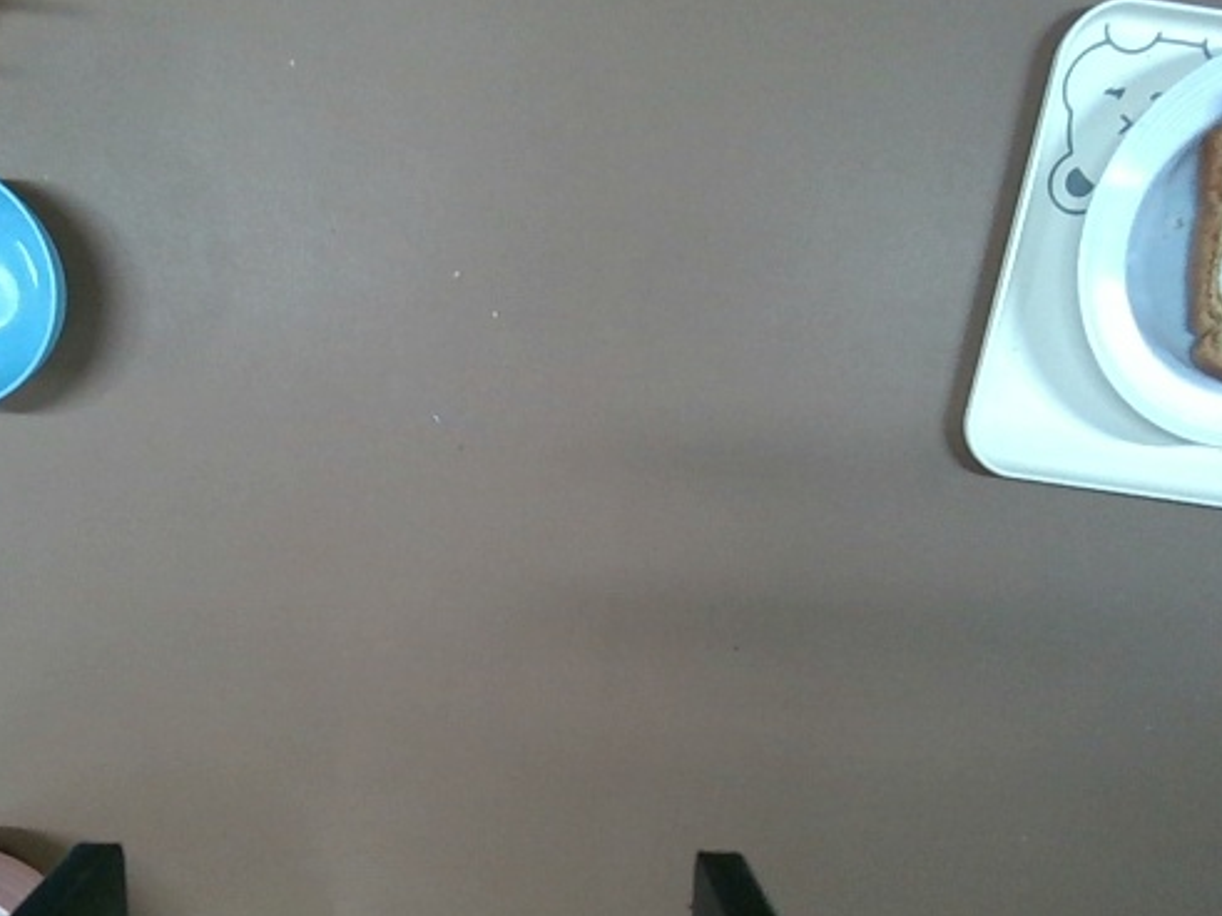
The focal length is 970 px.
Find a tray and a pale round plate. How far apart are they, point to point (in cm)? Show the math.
Tray: pixel (1049, 421), depth ~ 58.1 cm
Pale round plate: pixel (1143, 202), depth ~ 54.1 cm
Gap across the image ~ 12.3 cm
Depth gap = 58.1 - 54.1 = 4.0 cm
Total distance = sqrt(gap across the image**2 + depth gap**2) = sqrt(12.3**2 + 4.0**2) = 12.9 cm
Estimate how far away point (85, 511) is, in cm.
59.9
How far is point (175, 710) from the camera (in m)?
0.626
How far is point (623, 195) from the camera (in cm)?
55.7
